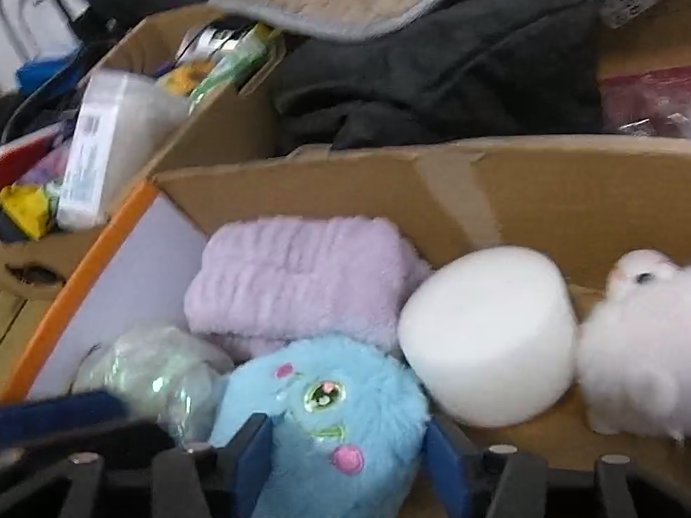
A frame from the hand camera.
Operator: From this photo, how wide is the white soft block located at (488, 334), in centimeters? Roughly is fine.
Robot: Approx. 5 centimeters.
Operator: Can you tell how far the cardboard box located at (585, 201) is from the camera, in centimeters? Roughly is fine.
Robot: Approx. 16 centimeters.
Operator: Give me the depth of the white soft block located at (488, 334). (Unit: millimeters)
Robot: Approx. 159 millimeters.
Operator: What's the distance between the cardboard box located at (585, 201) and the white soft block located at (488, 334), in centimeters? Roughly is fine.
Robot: Approx. 6 centimeters.
